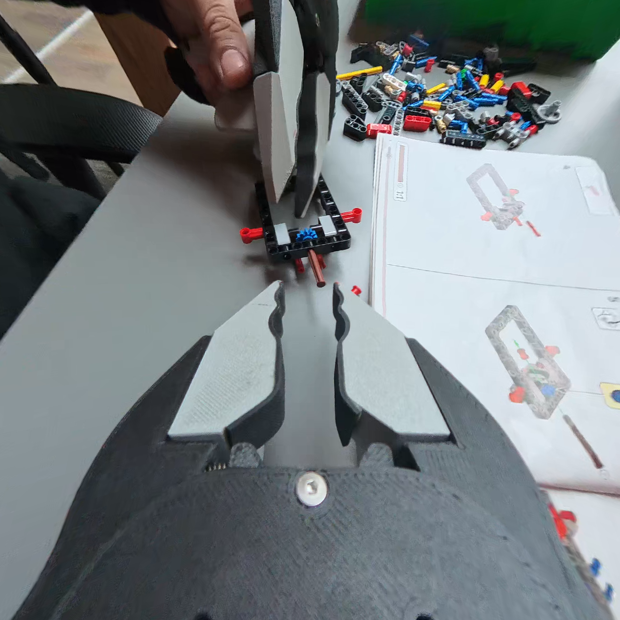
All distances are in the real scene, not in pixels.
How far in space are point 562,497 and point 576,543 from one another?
0.019 metres

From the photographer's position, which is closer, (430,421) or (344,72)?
(430,421)

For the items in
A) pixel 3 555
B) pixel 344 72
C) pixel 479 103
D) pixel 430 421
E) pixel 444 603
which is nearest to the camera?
pixel 444 603

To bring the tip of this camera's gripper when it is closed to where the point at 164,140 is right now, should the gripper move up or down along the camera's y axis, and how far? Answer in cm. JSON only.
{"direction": "up", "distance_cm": 14.2}

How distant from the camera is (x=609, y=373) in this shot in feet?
0.513

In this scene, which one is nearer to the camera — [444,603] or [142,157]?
[444,603]

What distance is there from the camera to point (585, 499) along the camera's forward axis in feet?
0.452

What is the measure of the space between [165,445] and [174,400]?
0.013m

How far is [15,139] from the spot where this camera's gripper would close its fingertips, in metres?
0.381

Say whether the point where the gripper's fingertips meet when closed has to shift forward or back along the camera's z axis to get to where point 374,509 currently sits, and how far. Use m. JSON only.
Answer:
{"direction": "back", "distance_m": 0.106}

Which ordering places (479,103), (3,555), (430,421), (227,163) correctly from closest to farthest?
1. (430,421)
2. (3,555)
3. (227,163)
4. (479,103)

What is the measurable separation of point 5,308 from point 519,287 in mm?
355

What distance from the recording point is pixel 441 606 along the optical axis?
37mm

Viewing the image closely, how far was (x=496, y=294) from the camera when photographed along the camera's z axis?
0.598 ft

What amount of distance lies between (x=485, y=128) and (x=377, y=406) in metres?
0.291

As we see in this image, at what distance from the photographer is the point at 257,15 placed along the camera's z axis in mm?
131

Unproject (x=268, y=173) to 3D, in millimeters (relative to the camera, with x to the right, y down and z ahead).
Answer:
(-25, -82, 157)

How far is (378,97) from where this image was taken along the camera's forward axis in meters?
0.252

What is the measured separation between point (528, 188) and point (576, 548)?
24.5cm

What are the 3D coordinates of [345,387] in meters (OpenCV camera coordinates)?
(0.010, 0.022, 0.075)

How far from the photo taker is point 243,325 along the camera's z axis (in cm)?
10.0

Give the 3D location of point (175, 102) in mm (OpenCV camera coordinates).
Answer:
(-135, -208, 261)

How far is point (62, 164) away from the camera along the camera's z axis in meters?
0.345

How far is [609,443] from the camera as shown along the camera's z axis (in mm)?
140

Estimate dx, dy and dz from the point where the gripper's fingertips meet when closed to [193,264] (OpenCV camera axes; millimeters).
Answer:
(-86, -20, 41)

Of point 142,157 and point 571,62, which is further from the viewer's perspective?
point 571,62

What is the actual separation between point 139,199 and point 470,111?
32.1cm
